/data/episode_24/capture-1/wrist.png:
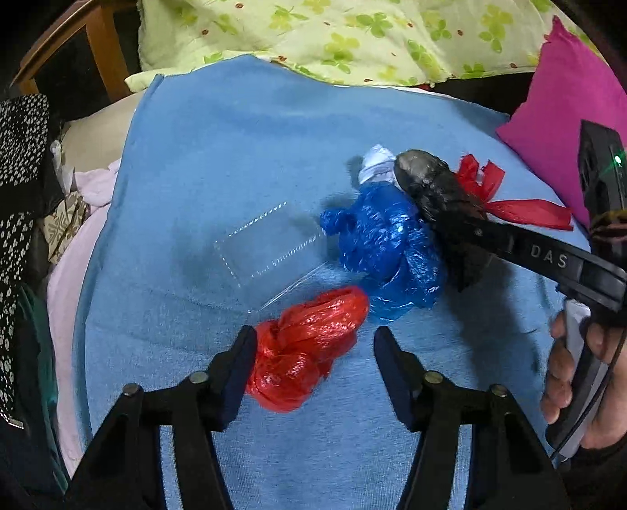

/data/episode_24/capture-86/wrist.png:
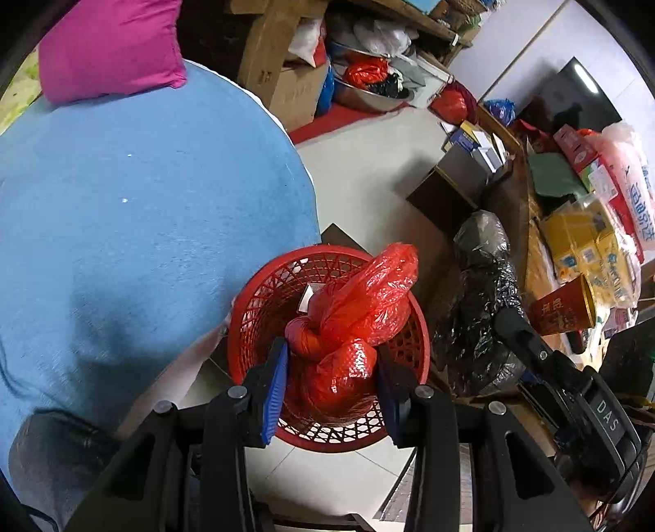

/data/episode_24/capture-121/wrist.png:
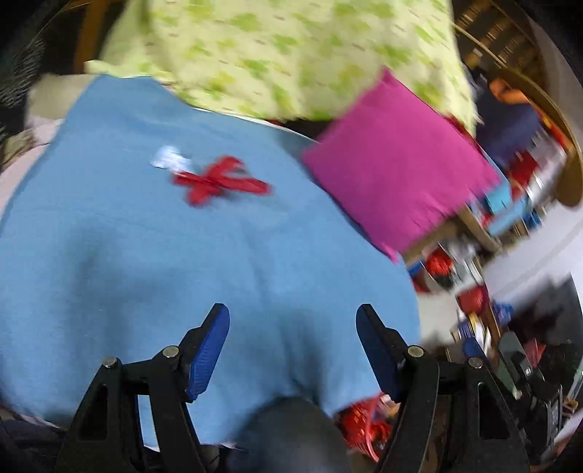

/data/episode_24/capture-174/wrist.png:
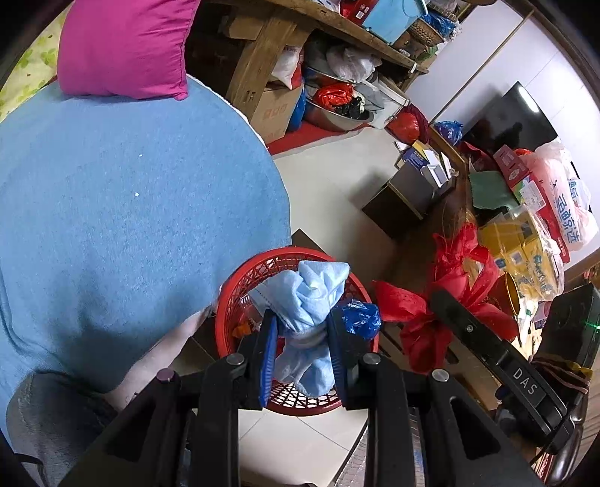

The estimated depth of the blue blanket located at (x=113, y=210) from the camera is 0.190 m.
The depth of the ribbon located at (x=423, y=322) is 0.149 m.
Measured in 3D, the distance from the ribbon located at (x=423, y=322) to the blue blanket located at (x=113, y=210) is 0.320 m.
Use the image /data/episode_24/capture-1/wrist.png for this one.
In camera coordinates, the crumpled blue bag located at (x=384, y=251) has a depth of 0.156 m.
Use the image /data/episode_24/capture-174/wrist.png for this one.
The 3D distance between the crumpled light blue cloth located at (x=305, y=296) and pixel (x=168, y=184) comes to 0.227 m.
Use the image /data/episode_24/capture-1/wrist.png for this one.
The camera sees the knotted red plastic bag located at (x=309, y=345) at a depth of 0.127 m.
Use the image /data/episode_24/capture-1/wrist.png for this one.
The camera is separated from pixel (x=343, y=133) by 0.291 m.
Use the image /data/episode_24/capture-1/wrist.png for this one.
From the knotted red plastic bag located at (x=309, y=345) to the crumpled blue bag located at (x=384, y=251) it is 0.079 m.
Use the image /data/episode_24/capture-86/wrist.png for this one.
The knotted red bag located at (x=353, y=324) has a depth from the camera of 0.110 m.
